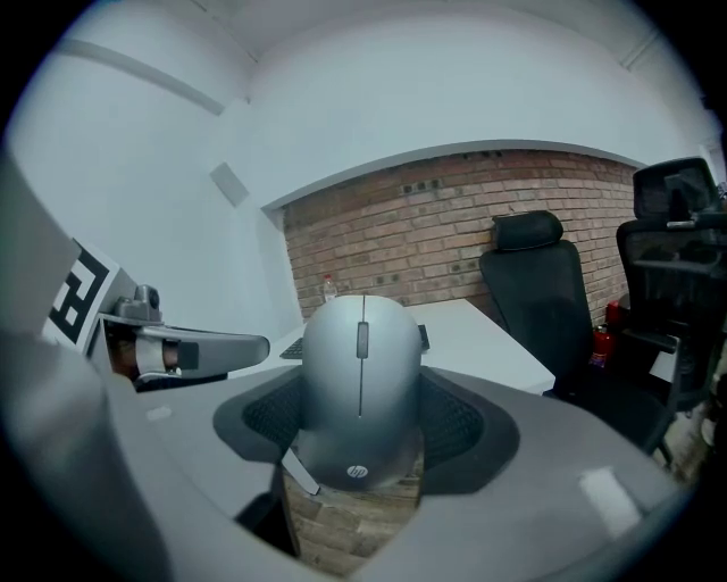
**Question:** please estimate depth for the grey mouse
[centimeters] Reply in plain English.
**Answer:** 7.2 centimetres, roughly.

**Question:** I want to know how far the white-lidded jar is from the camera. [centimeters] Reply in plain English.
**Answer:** I don't see any white-lidded jar in this image.

